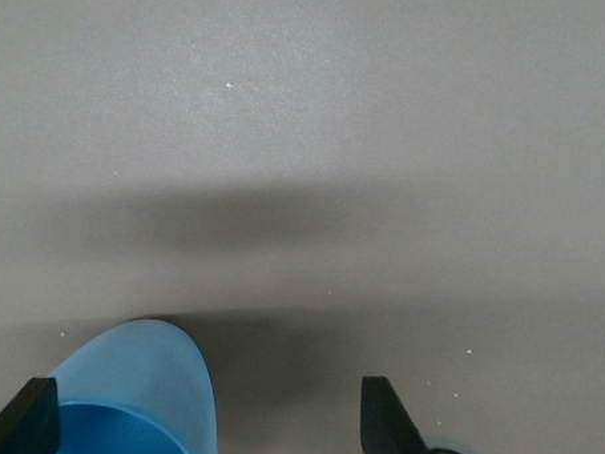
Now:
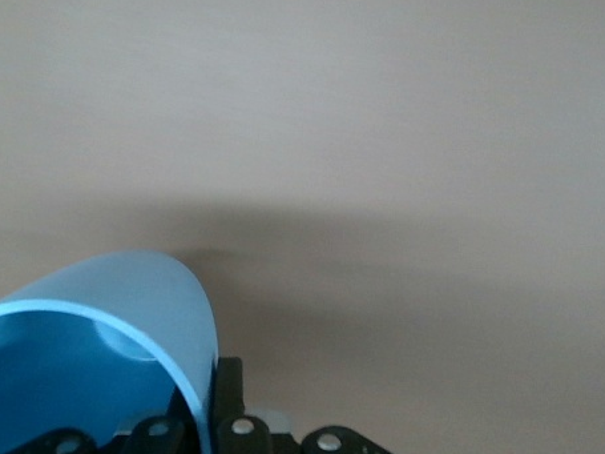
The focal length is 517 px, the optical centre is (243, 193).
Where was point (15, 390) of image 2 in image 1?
moved
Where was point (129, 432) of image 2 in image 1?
on the gripper
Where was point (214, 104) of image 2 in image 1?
[569, 167]
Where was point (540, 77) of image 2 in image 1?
out of view
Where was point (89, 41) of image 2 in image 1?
[417, 120]
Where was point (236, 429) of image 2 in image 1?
on the gripper
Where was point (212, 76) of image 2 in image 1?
[563, 136]
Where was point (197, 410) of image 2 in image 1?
on the gripper
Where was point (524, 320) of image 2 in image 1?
out of view
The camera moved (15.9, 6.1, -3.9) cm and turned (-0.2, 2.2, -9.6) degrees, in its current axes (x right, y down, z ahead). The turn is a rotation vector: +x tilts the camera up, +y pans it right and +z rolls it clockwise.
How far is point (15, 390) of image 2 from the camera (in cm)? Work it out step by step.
Same point in image 1: it moved, so can't triangulate
Depth by eye ≈ 16.7 cm
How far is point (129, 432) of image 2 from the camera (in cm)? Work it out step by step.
Same point in image 1: it moves with the camera, so can't triangulate
Depth by eye ≈ 12.5 cm
